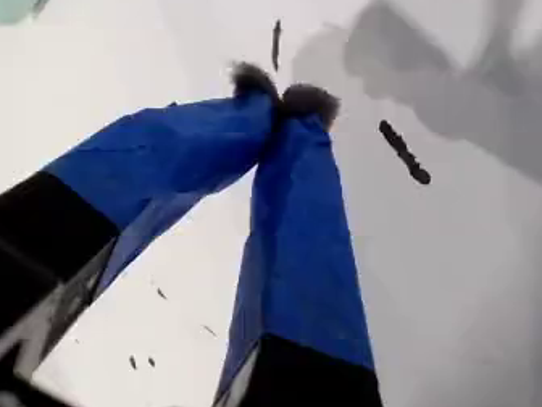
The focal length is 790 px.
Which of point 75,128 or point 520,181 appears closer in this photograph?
point 520,181

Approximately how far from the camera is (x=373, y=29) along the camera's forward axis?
0.199m

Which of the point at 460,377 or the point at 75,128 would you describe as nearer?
the point at 460,377

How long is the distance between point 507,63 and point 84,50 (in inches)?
5.99

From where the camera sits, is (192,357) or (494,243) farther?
(192,357)

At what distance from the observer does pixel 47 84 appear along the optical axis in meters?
0.289

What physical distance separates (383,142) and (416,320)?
0.152ft

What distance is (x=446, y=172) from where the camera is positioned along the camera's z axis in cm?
19.2

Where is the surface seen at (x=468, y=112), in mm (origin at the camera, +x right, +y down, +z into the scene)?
(47, -22, 186)

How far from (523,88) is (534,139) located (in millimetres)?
12

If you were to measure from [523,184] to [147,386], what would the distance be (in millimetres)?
152

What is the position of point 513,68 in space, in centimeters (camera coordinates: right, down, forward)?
(5.5, -3.0, 17.8)

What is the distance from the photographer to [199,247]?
0.247 metres

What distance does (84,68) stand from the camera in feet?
0.899

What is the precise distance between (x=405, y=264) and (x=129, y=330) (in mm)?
114

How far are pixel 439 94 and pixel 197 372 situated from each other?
0.122m

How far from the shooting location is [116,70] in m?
0.263

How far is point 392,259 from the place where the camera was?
0.674ft

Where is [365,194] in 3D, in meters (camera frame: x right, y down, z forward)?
(0.025, -0.002, 0.208)

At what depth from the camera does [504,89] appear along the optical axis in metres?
0.180

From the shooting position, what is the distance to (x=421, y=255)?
7.86 inches
